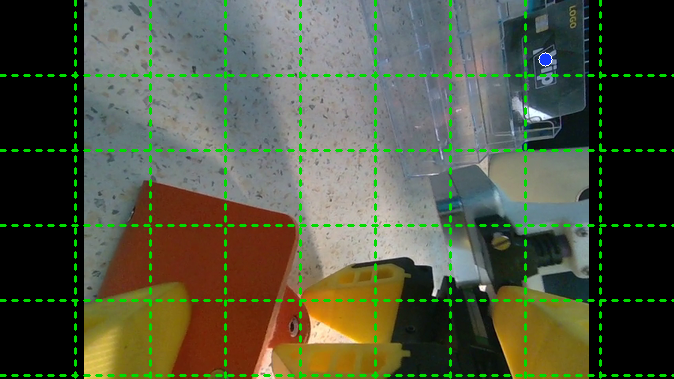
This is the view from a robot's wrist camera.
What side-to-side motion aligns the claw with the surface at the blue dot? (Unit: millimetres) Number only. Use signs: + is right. 159
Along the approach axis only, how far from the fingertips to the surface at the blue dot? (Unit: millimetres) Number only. 194
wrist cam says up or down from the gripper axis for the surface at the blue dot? up
